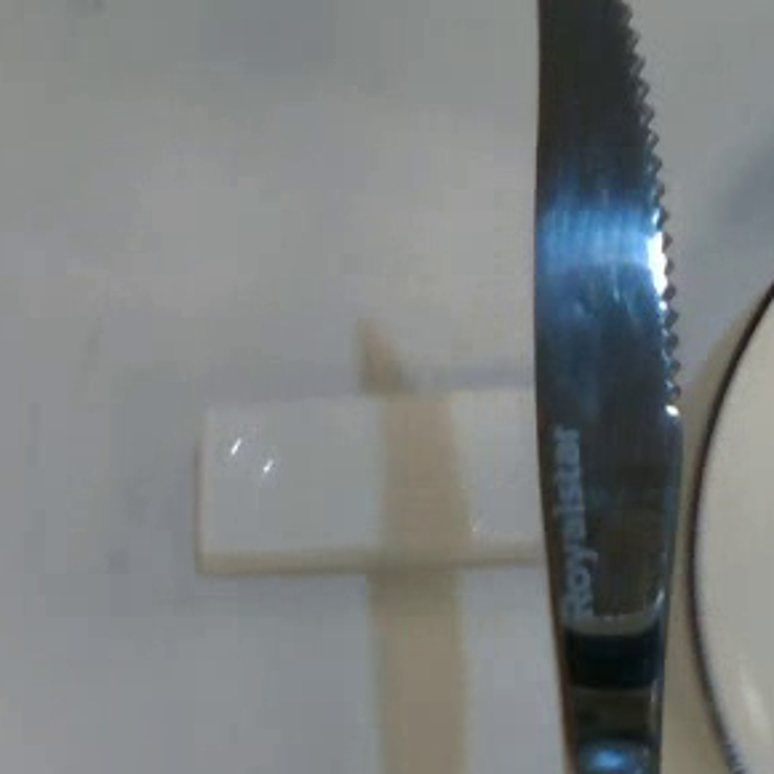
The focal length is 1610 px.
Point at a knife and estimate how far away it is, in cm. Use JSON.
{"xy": [604, 297], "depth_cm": 14.0}
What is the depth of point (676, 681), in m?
0.309
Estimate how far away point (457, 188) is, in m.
0.332
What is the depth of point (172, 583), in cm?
33.0
